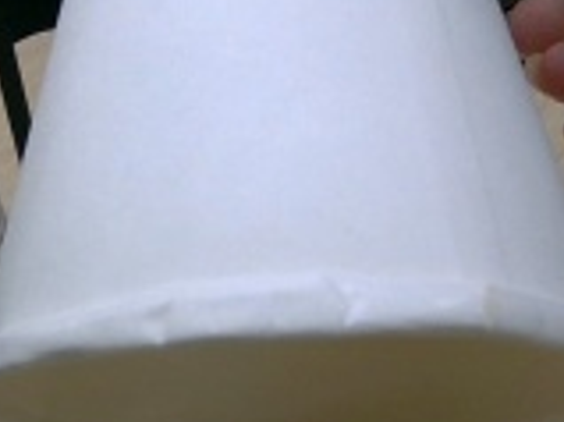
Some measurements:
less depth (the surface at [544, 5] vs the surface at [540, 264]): the surface at [540, 264]
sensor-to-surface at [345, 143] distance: 2.5 inches
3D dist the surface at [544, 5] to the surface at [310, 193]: 4.3 inches
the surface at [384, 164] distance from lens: 2.4 inches
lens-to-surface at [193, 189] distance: 2.4 inches
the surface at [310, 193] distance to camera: 2.4 inches
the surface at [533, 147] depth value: 2.8 inches
